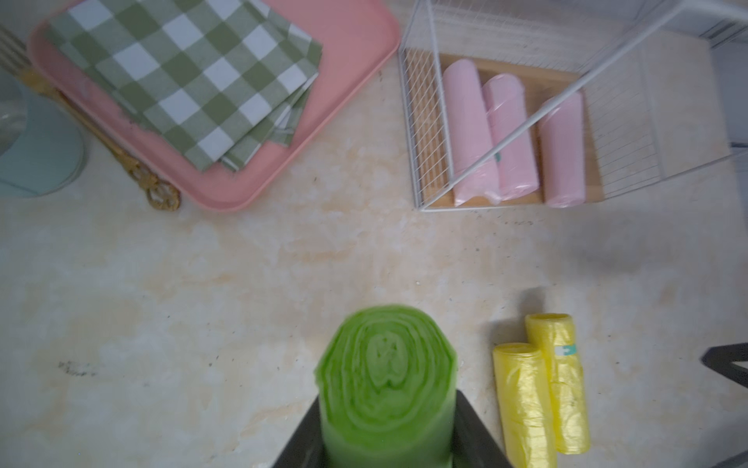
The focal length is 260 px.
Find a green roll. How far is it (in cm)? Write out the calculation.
Position in the image: (385, 373)
Endpoints: (317, 386), (455, 386)
Size in the image = 455 - 317 = 138 px
Real size ≈ 3.9 cm
Distance = focal length × real size / size in the image = 260 × 3.9 / 138 = 7.3 cm
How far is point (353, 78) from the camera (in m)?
0.305
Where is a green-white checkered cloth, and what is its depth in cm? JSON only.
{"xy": [196, 64], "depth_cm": 25.0}
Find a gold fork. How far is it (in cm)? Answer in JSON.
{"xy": [162, 194], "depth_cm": 24.0}
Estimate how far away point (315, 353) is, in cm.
26.4
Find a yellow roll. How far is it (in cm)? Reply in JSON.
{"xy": [518, 358], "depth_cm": 28.0}
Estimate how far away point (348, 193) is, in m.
0.292
